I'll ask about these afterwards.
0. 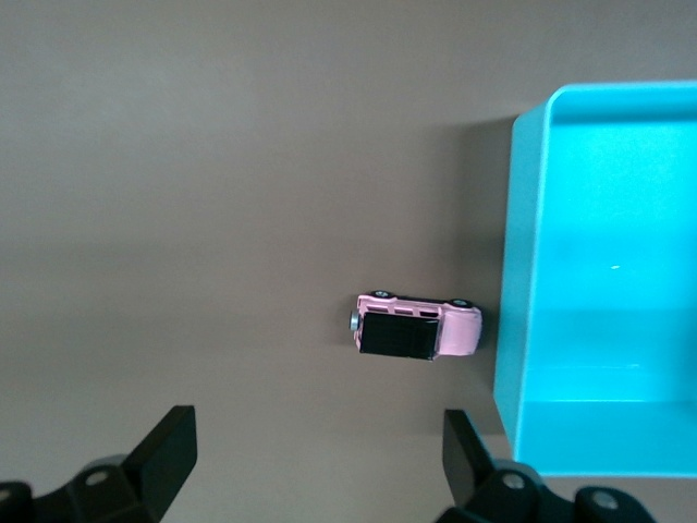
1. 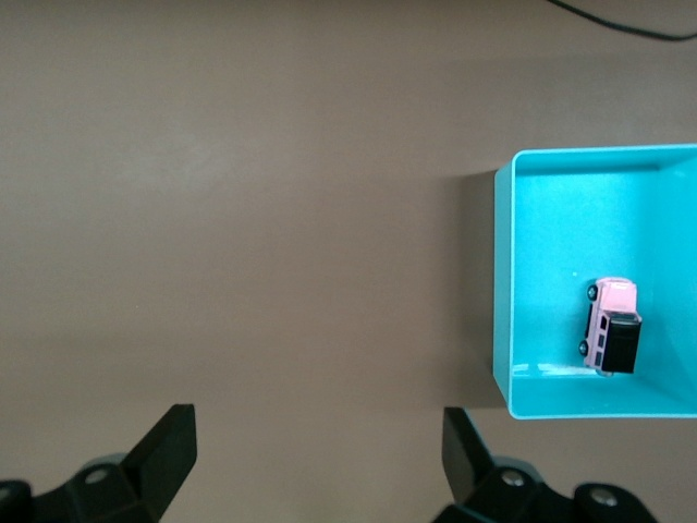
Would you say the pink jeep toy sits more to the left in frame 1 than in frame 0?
No.
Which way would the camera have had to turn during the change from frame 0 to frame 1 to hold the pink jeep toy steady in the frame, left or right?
Right.
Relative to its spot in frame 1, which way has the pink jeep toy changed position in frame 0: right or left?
Left.
